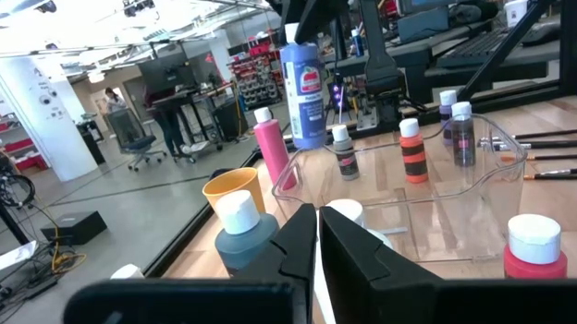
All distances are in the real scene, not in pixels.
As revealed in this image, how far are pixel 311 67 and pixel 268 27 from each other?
4595 millimetres

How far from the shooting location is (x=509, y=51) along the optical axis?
2.102 feet

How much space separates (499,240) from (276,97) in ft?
13.396

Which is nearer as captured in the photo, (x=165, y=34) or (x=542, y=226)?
(x=542, y=226)

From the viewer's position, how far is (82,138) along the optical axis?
4089 millimetres

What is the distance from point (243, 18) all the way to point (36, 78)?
281.1 centimetres

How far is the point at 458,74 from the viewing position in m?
0.856

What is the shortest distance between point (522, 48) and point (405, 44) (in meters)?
0.366

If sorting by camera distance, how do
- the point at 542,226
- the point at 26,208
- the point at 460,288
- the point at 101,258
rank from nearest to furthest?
1. the point at 460,288
2. the point at 542,226
3. the point at 101,258
4. the point at 26,208

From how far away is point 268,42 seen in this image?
4.229m

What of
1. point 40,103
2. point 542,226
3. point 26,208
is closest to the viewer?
point 542,226

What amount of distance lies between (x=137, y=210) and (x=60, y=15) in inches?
127.28

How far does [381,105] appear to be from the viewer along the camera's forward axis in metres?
0.718

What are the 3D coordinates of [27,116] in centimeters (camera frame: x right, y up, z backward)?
(-321.2, 55.7, -365.1)

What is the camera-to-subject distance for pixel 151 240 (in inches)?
82.27

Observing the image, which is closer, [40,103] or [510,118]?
[510,118]

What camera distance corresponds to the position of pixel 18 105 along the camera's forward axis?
358.3 cm

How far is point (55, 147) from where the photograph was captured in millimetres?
3854

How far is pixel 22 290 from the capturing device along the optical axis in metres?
2.091

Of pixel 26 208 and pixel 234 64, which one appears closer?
pixel 26 208

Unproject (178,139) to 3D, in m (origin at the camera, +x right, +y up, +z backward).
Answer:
(-1.319, 0.266, -3.601)

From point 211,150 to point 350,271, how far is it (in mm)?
3367

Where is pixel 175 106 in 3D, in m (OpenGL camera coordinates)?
(-1.292, 0.632, -3.413)
